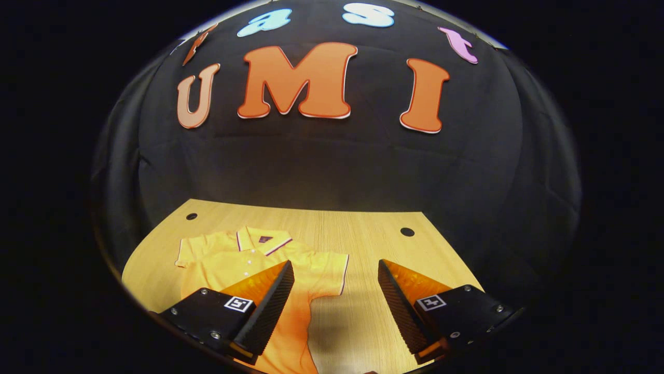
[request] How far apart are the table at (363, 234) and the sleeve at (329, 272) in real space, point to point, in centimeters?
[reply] 19.5 cm
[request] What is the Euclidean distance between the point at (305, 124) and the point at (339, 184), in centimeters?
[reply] 24.7 cm
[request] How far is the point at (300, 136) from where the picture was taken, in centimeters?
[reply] 47.1 cm
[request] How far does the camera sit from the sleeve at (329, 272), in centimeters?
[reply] 34.1 cm
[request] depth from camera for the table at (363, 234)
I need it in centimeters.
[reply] 49.5 cm
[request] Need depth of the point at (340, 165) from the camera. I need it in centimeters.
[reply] 52.5 cm
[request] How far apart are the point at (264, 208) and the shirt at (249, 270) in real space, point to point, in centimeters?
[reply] 33.0 cm
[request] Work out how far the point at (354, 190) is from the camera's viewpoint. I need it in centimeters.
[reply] 57.8 cm
